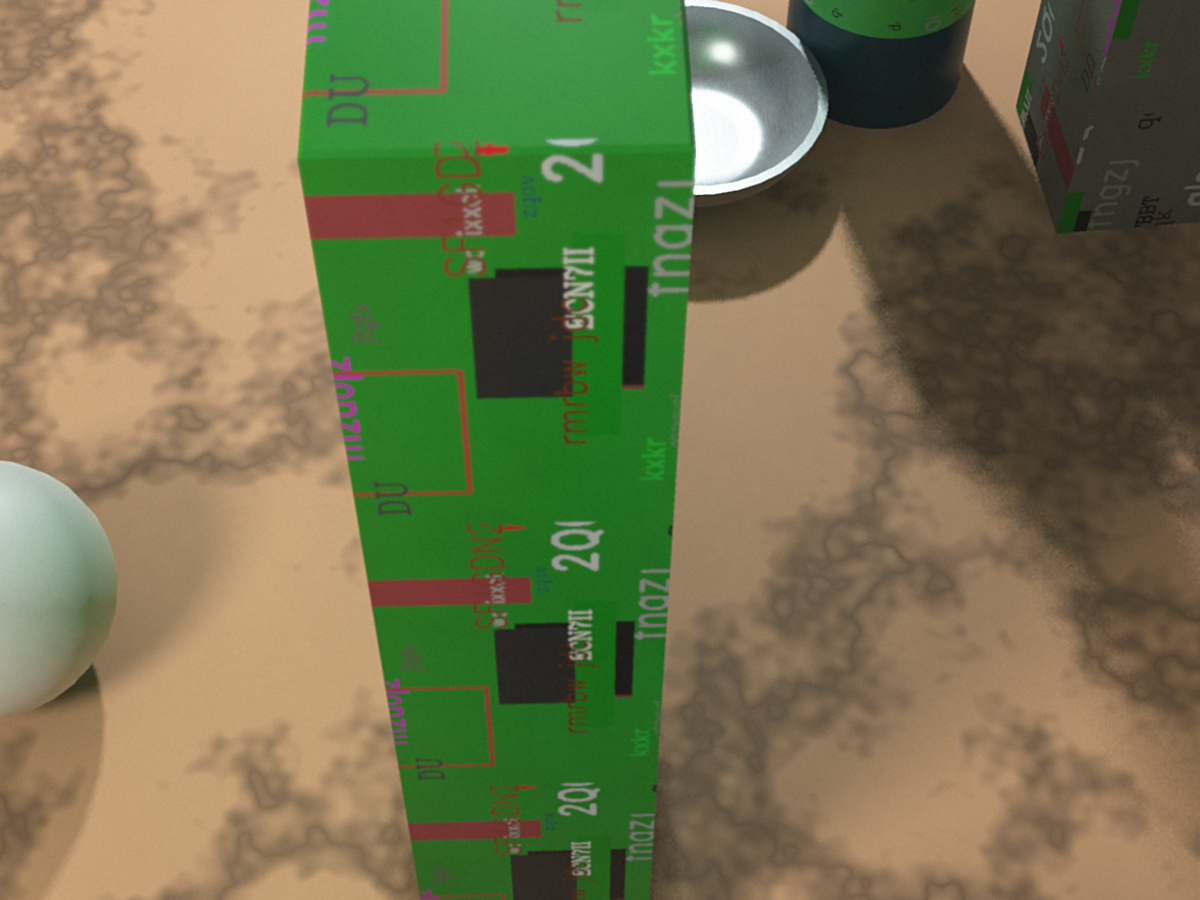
farther target (the spot at pixel (782, 73), the spot at pixel (364, 19)): spot at pixel (782, 73)
sensor-to-spot at pixel (56, 541) distance (millimetres): 503
spatial distance the spot at pixel (596, 490) to the spot at pixel (364, 19) (millimetres): 89
line length the spot at pixel (690, 21) to the spot at pixel (56, 541) (millimetres): 285
farther from camera (the spot at pixel (227, 232) vs the spot at pixel (52, 522)): spot at pixel (227, 232)
the spot at pixel (596, 490) distance from lens (millimetres): 328
viewer distance to the spot at pixel (690, 21) (millimetres): 668
distance between the spot at pixel (52, 522) and the spot at pixel (227, 232) (millimetres): 161
